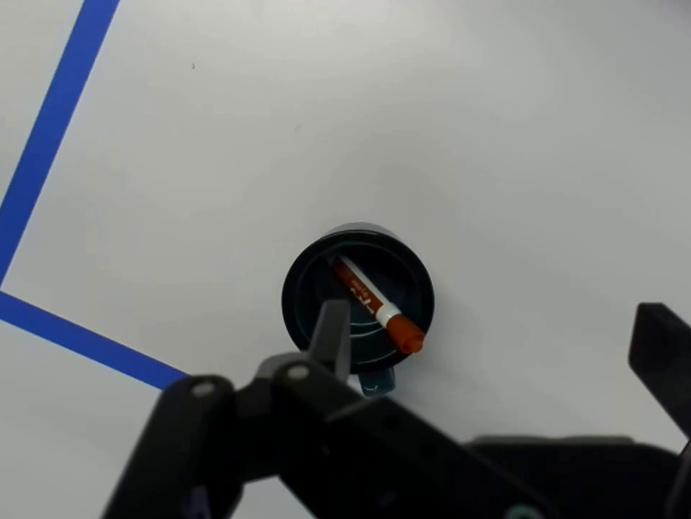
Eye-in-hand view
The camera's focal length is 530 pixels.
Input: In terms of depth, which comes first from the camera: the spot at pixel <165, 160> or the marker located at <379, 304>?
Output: marker located at <379, 304>
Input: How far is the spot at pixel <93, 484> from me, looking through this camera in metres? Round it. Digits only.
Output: 0.49
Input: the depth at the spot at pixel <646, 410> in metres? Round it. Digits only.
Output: 0.46
